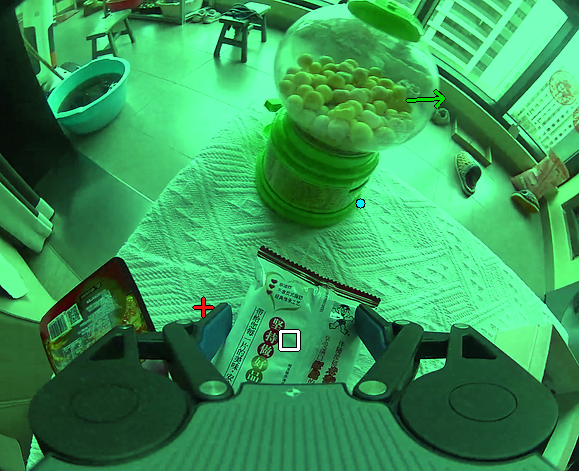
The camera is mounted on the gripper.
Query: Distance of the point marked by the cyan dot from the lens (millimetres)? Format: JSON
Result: {"answer_mm": 212}
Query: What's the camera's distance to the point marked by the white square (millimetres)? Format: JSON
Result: {"answer_mm": 129}
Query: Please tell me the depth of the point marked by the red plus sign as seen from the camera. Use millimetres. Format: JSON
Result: {"answer_mm": 158}
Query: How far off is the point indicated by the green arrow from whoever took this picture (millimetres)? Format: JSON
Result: {"answer_mm": 1208}
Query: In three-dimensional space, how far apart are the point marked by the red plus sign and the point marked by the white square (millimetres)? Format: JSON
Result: {"answer_mm": 62}
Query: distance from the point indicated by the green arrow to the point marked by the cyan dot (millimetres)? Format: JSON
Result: {"answer_mm": 1515}
